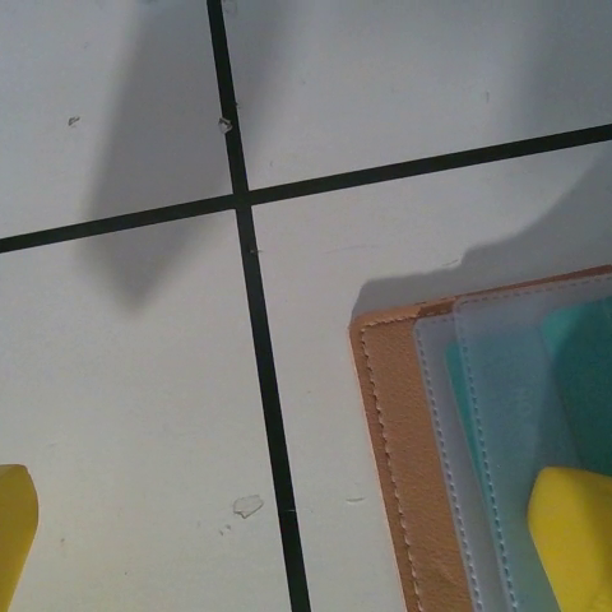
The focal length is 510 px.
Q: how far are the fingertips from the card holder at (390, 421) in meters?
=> About 0.027 metres
